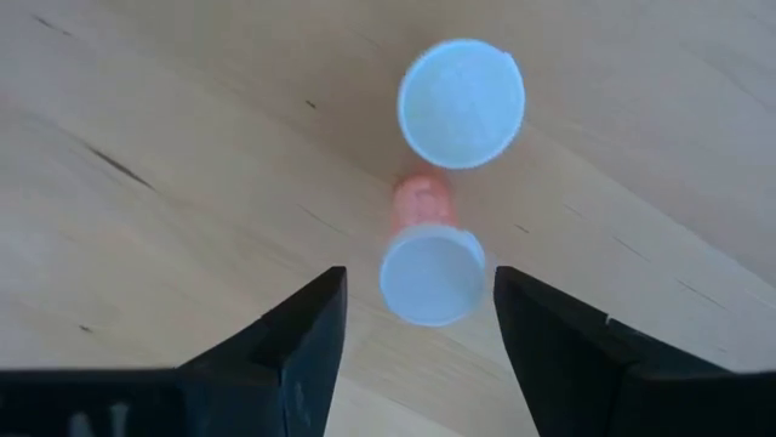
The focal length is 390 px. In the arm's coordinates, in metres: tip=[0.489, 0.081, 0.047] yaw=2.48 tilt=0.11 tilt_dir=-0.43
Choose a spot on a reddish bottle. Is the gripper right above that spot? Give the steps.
Reddish bottle: pixel (432, 278)
Where the gripper would land: (423, 280)
Offset right in the picture ≈ 0.001 m
Offset up in the picture ≈ 0.011 m
Picture right, in the arm's axes = (cos(yaw), sin(yaw)) = (cos(2.48), sin(2.48)) = (-0.789, 0.614)
Picture up, in the arm's axes = (-sin(yaw), cos(yaw)) = (-0.614, -0.789)
Move = offset right · picture right + offset up · picture up = 0.001 · (-0.789, 0.614) + 0.011 · (-0.614, -0.789) = (-0.008, -0.008) m
Goal = tip + move = (0.489, 0.081) + (-0.008, -0.008) = (0.481, 0.073) m
Length of the move = √((-0.008)² + (-0.008)²) = 0.011 m
Lined up (within 0.02 m)? 0.011 < 0.02, so yes
